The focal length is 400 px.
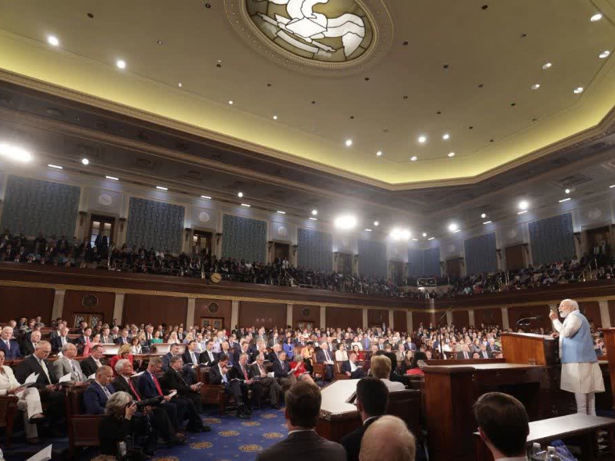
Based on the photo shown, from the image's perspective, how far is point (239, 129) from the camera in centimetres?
1308

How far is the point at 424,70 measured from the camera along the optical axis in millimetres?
10879

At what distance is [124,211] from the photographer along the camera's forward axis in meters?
14.6

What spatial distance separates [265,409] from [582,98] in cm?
1202

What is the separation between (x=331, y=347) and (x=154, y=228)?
27.4ft

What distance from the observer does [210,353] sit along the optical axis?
8043 millimetres

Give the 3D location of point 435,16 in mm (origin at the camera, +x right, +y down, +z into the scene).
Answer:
(2814, -4729, 8992)

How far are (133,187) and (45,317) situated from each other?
5557mm

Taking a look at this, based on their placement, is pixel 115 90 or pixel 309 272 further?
pixel 309 272

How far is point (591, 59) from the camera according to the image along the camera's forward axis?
33.8 ft

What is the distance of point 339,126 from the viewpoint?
44.9 ft

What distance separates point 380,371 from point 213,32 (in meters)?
9.02

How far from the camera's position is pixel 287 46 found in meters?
10.2

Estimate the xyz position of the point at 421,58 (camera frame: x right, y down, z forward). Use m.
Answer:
(2.91, -4.40, 10.41)

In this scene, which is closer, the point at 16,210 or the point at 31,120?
the point at 31,120

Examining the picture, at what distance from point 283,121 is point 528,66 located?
707 centimetres

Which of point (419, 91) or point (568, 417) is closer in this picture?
point (568, 417)

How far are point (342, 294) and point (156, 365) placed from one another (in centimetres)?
1224

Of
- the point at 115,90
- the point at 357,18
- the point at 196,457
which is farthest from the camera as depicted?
the point at 115,90

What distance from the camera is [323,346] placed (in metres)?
10.5

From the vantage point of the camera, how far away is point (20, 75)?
30.8 ft

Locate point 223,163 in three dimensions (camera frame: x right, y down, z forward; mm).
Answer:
(-2942, -2324, 13894)

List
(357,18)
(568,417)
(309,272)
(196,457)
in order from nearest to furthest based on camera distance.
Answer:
(568,417) < (196,457) < (357,18) < (309,272)
